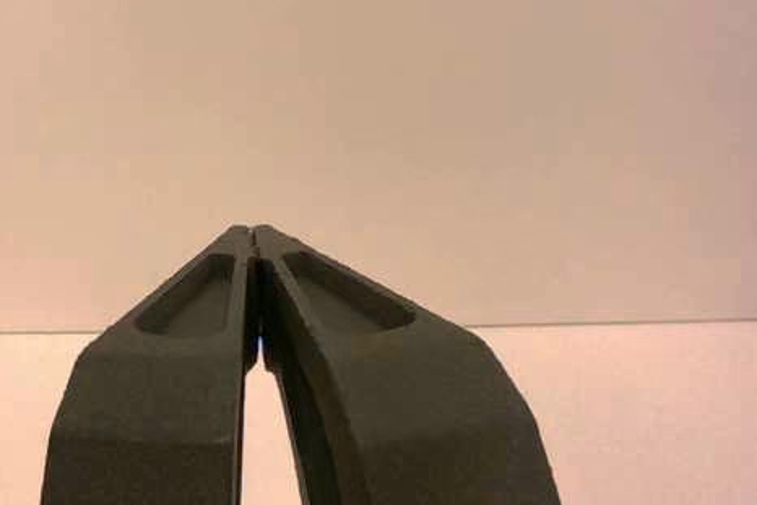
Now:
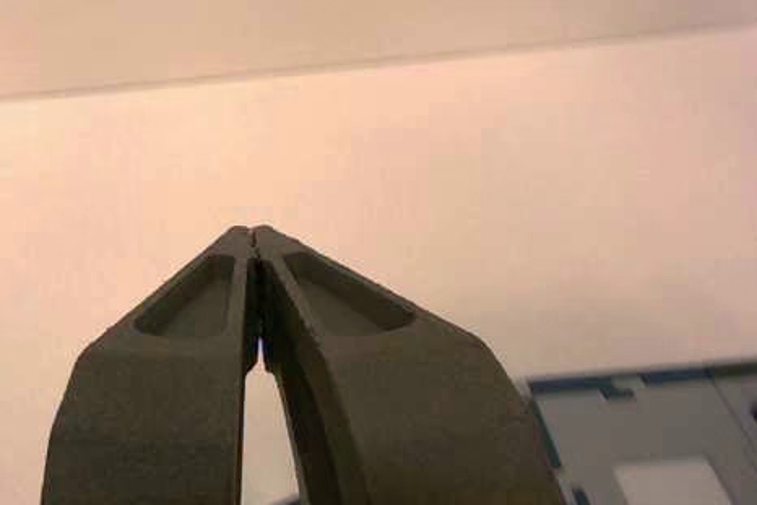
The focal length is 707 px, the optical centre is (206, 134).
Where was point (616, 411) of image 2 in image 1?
out of view
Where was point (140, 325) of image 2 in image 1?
on the gripper
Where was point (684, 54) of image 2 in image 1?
out of view
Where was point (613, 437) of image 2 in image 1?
out of view
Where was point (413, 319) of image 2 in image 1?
on the gripper
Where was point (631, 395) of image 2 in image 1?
out of view
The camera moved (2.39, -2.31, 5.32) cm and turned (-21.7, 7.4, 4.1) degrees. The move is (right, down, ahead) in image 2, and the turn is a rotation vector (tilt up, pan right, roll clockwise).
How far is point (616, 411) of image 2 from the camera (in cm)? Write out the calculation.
In image 1: out of view, so can't triangulate
Depth ≈ 36.0 cm
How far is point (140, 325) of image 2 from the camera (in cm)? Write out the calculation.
In image 1: it moves with the camera, so can't triangulate
Depth ≈ 9.2 cm
